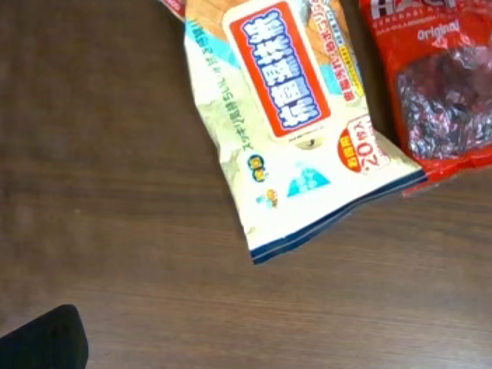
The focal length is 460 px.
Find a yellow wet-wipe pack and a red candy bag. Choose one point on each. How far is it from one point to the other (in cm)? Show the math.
Yellow wet-wipe pack: pixel (309, 163), depth ≈ 32.0 cm
Red candy bag: pixel (433, 9), depth ≈ 32.1 cm
Offset across the image ≈ 14.0 cm
Depth offset = 32.1 − 32.0 = 0.1 cm
Straight-line distance = √(offset across the image² + depth offset²) = √(14.0² + 0.1²) = 14.0 cm
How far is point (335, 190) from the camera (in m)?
0.324
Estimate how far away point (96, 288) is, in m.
0.332
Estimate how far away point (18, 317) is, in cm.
32.7
